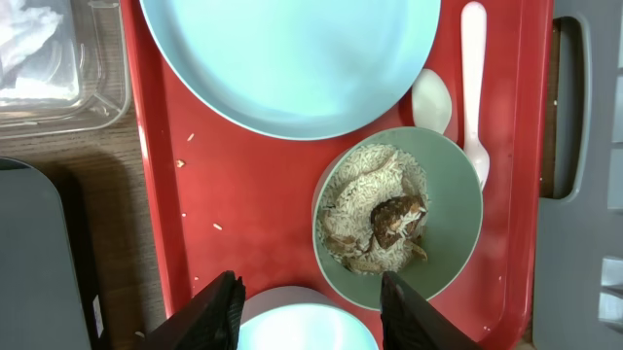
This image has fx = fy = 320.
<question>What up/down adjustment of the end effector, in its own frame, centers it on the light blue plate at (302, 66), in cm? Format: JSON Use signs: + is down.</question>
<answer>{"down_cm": -4.5}</answer>
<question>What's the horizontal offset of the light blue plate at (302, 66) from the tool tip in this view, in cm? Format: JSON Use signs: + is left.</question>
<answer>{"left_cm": 0.6}</answer>
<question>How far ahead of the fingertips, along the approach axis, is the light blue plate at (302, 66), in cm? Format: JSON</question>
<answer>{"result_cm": 15.2}</answer>
